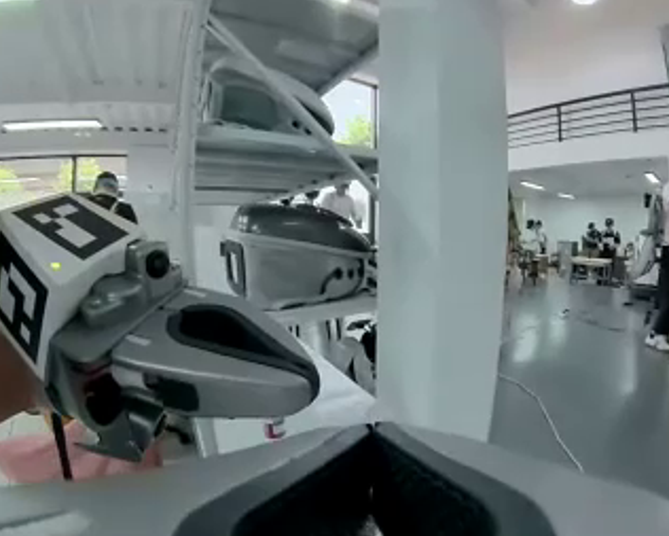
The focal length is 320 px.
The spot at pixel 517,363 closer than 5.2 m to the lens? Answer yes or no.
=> Yes.
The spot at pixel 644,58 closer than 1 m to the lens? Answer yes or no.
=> No.
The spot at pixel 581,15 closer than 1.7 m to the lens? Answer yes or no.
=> No.
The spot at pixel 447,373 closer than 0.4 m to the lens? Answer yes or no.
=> No.
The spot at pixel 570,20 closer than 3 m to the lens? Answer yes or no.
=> No.
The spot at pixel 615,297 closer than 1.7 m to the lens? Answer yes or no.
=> No.
